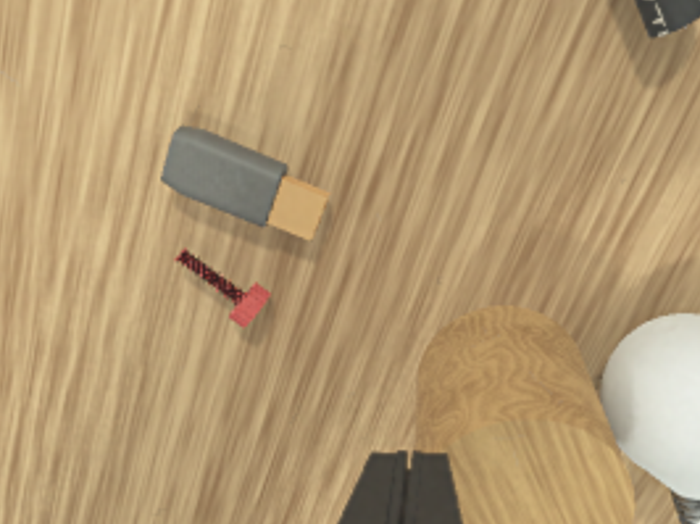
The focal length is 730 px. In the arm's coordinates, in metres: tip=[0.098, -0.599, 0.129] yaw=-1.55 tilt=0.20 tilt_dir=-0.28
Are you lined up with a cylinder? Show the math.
Cylinder: pixel (525, 451)
Spot straight below the gripper: (418, 285)
Offset right in the image ≈ 0.028 m
Offset up in the image ≈ -0.018 m
Image right, in the arm's axes = (cos(yaw), sin(yaw)) = (cos(-1.55), sin(-1.55)) = (0.021, -1.000)
Image up, in the arm's axes = (-sin(yaw), cos(yaw)) = (1.000, 0.021)
Move = offset right × image right + offset up × image up = 0.028 × (0.021, -1.000) + (-0.018) × (1.000, 0.021) = (-0.017, -0.028) m
Goal = tip + move = (0.098, -0.599) + (-0.017, -0.028) = (0.081, -0.627) m
Length of the move = √((-0.017)² + (-0.028)²) = 0.033 m
Lined up (within 0.02 m)? 0.033 ≥ 0.02, so no
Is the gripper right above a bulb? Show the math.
Bulb: pixel (693, 419)
Spot straight below the gripper: (418, 285)
Offset right in the image ≈ 0.079 m
Offset up in the image ≈ -0.022 m
Image right, in the arm's axes = (cos(yaw), sin(yaw)) = (cos(-1.55), sin(-1.55)) = (0.021, -1.000)
Image up, in the arm's axes = (-sin(yaw), cos(yaw)) = (1.000, 0.021)
Move = offset right × image right + offset up × image up = 0.079 × (0.021, -1.000) + (-0.022) × (1.000, 0.021) = (-0.020, -0.079) m
Goal = tip + move = (0.098, -0.599) + (-0.020, -0.079) = (0.078, -0.678) m
Length of the move = √((-0.020)² + (-0.079)²) = 0.081 m
Lined up (within 0.02 m)? 0.081 ≥ 0.02, so no
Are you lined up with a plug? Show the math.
Plug: pixel (240, 183)
Spot straight below the gripper: (418, 285)
Offset right in the image ≈ -0.051 m
Offset up in the image ≈ 0.038 m
Image right, in the arm's axes = (cos(yaw), sin(yaw)) = (cos(-1.55), sin(-1.55)) = (0.021, -1.000)
Image up, in the arm's axes = (-sin(yaw), cos(yaw)) = (1.000, 0.021)
Move = offset right × image right + offset up × image up = -0.051 × (0.021, -1.000) + 0.038 × (1.000, 0.021) = (0.037, 0.052) m
Goal = tip + move = (0.098, -0.599) + (0.037, 0.052) = (0.135, -0.547) m
Length of the move = √(0.037² + 0.052²) = 0.064 m
Lined up (within 0.02 m)? 0.064 ≥ 0.02, so no
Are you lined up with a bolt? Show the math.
Bolt: pixel (227, 290)
Spot straight below the gripper: (418, 285)
Offset right in the image ≈ -0.061 m
Offset up in the image ≈ 0.002 m
Image right, in the arm's axes = (cos(yaw), sin(yaw)) = (cos(-1.55), sin(-1.55)) = (0.021, -1.000)
Image up, in the arm's axes = (-sin(yaw), cos(yaw)) = (1.000, 0.021)
Move = offset right × image right + offset up × image up = -0.061 × (0.021, -1.000) + 0.002 × (1.000, 0.021) = (0.001, 0.061) m
Goal = tip + move = (0.098, -0.599) + (0.001, 0.061) = (0.099, -0.538) m
Length of the move = √(0.001² + 0.061²) = 0.061 m
Lined up (within 0.02 m)? 0.061 ≥ 0.02, so no
